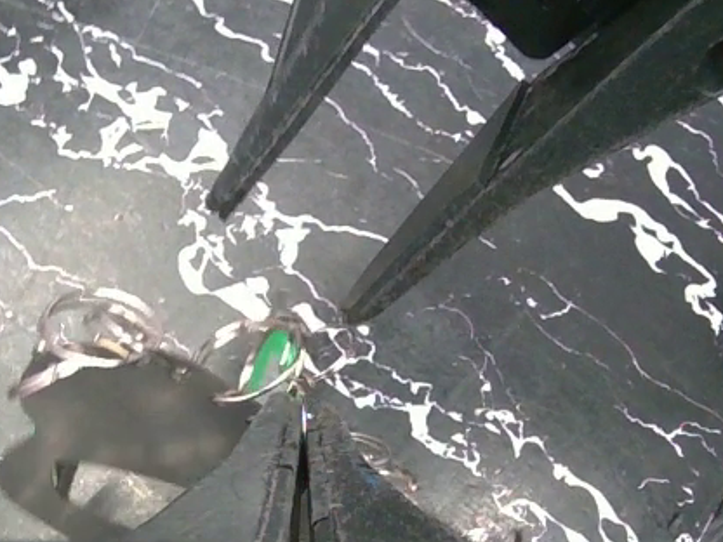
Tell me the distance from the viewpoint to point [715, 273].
343 millimeters.
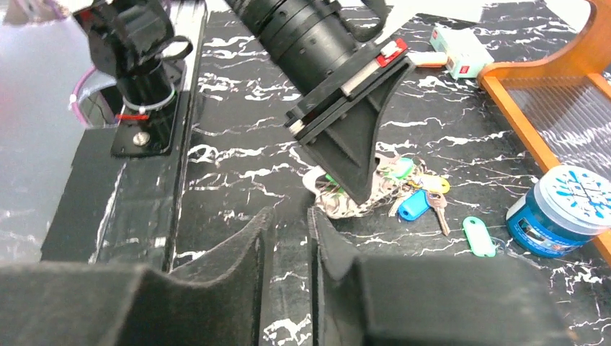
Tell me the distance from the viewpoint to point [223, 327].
75 millimeters.
